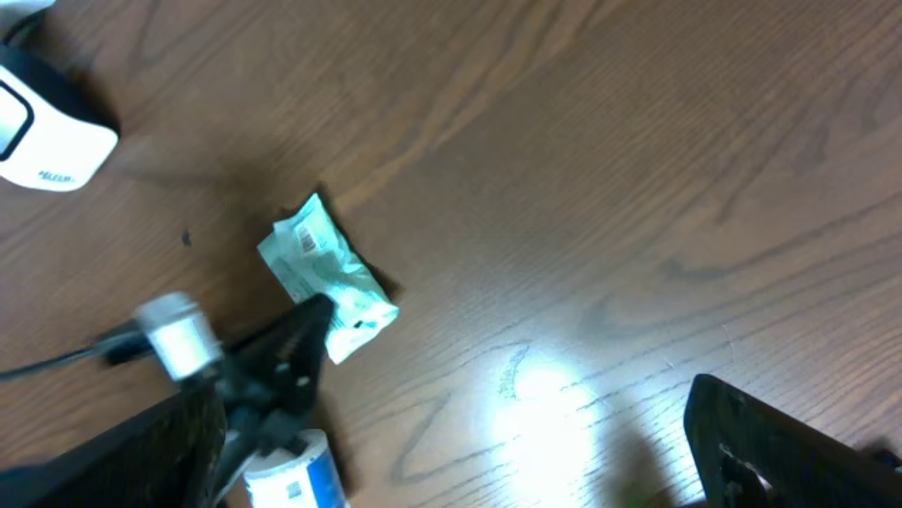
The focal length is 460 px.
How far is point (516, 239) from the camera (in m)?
0.378
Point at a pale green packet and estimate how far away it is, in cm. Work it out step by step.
Position in the image: (314, 263)
Opposite edges: (285, 220), (368, 339)
Span in the image = √((368 − 285)² + (339 − 220)²) = 145 px
Real span ≈ 12.9 cm
Depth = focal length × real span / span in the image = 460 × 12.9 / 145 = 40.9 cm
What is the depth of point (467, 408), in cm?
40.7
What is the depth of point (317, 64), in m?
0.395
